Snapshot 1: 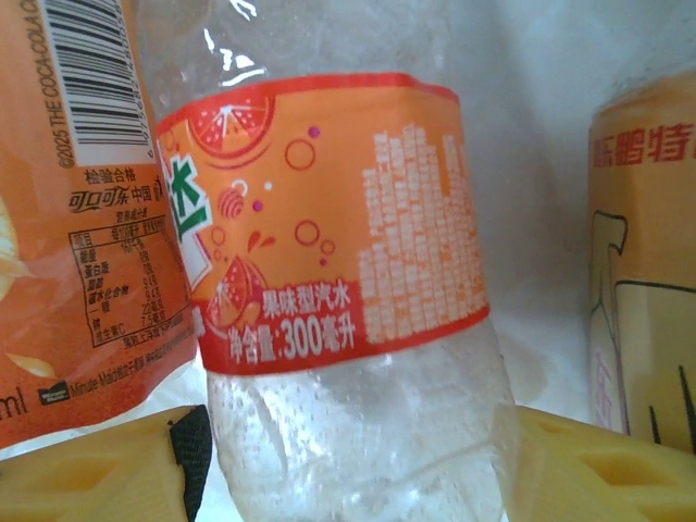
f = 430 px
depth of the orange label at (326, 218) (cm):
5.9
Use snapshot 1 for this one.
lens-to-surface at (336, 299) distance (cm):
6.0
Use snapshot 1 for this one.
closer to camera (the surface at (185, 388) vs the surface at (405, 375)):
surface at (405, 375)
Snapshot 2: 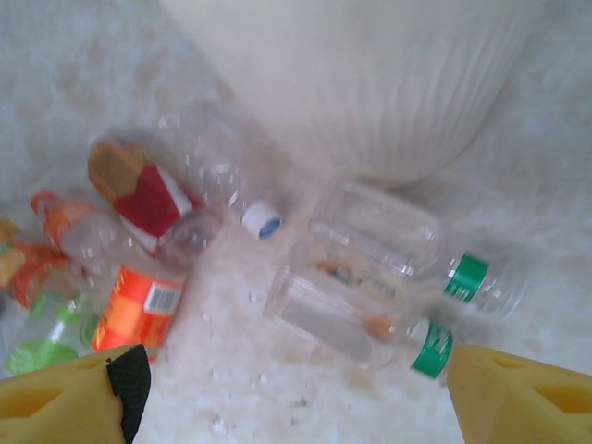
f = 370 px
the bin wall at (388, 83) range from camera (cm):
18.6
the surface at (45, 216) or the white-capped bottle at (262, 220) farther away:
surface at (45, 216)
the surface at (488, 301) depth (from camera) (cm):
27.5
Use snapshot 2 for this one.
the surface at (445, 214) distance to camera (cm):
32.1
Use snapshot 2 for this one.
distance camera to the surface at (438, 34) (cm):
16.0
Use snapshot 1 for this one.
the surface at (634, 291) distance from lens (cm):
7.5
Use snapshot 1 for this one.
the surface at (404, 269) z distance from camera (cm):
6.2
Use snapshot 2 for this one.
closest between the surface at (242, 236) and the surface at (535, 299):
surface at (535, 299)
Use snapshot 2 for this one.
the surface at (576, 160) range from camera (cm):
30.5
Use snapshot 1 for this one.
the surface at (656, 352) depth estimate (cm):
7.2
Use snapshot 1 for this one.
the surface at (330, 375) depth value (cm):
6.2
